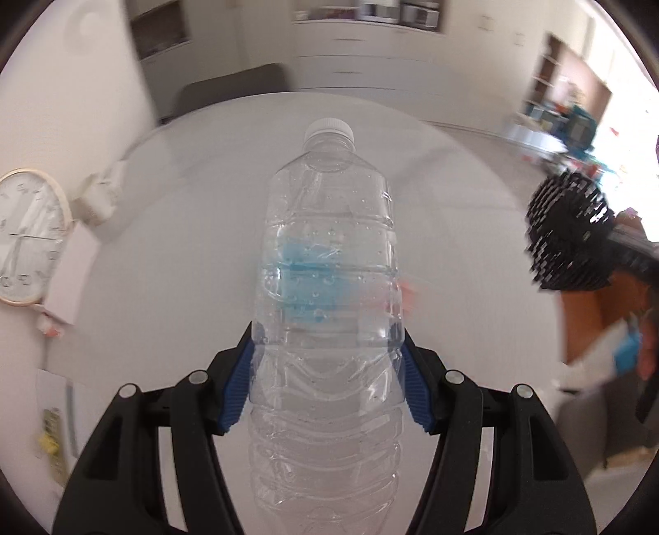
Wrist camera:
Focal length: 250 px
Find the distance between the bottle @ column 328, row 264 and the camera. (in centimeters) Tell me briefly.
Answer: Seen from the camera, the bottle @ column 328, row 264 lies at a depth of 10.0 centimeters.
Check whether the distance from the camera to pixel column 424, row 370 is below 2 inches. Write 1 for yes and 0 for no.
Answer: 0
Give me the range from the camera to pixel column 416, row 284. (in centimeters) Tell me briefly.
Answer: From the viewpoint of this photo, pixel column 416, row 284 is 34.9 centimeters away.
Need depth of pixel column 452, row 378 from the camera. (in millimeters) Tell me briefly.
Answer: Pixel column 452, row 378 has a depth from the camera of 73 millimeters.
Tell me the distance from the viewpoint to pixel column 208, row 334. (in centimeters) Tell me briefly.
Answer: Measured from the camera, pixel column 208, row 334 is 30.8 centimeters away.
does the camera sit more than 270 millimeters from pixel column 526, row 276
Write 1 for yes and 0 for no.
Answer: 1
